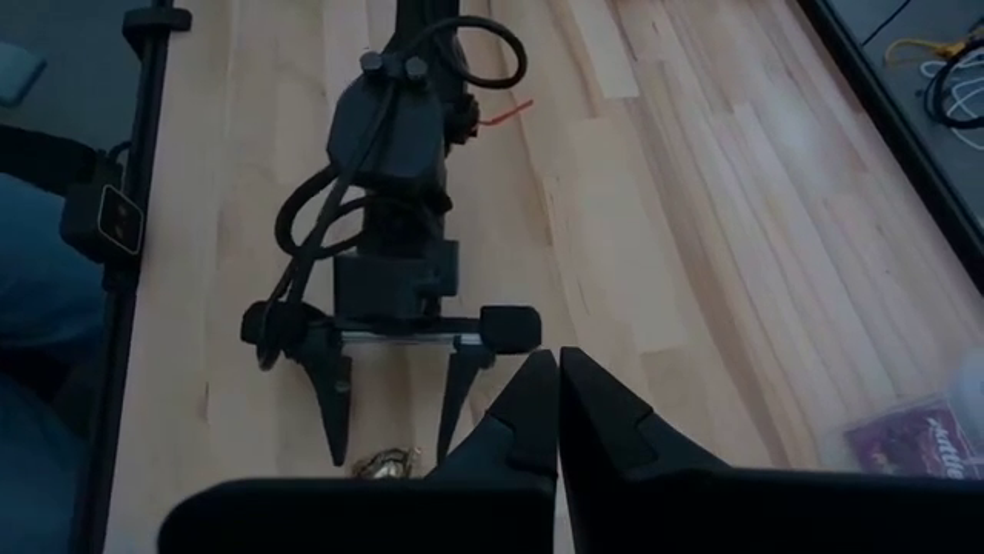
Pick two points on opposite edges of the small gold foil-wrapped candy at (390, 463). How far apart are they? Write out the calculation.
Real span ≈ 4.2 cm
Opposite edges: (353, 465), (415, 462)
Span in pixels = √((415 - 353)² + (465 - 462)²) = 62 px
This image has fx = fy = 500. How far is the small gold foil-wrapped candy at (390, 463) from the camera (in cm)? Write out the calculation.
Distance from the camera = focal length × real span / span in pixels = 500 × 4.2 / 62 = 33.9 cm
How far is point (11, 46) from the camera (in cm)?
71.9
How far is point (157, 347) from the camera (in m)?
0.37
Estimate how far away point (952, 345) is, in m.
0.43
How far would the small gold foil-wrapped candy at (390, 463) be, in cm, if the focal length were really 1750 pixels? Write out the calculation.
Distance from the camera = focal length × real span / span in pixels = 1750 × 4.2 / 62 = 118.5 cm
